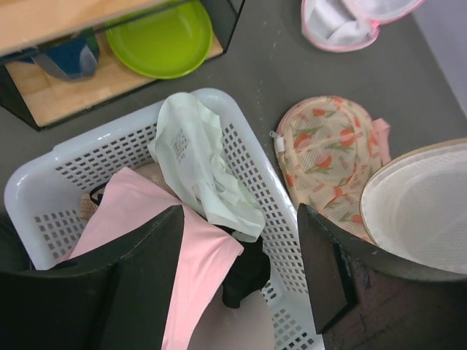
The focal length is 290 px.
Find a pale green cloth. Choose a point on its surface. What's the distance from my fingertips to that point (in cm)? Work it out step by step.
Where the fingertips would meet: at (239, 212), depth ~ 14.9 cm
Pale green cloth: at (205, 168), depth ~ 28.4 cm
Forward = object depth - fingertip depth = 28.4 - 14.9 = 13.5 cm
Right of the fingertips ~ -3.3 cm
Down from the fingertips ~ -2.6 cm
Total distance = sqrt(forward**2 + right**2 + down**2) = sqrt(13.5**2 + (-3.3)**2 + (-2.6)**2) = 14.1 cm
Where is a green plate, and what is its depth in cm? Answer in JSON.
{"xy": [161, 40], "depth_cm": 41.9}
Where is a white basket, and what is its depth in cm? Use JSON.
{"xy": [110, 142], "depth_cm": 31.7}
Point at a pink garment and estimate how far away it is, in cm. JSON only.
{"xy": [190, 263], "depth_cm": 27.4}
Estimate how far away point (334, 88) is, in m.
0.508
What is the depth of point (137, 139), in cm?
34.2
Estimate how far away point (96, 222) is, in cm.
29.9
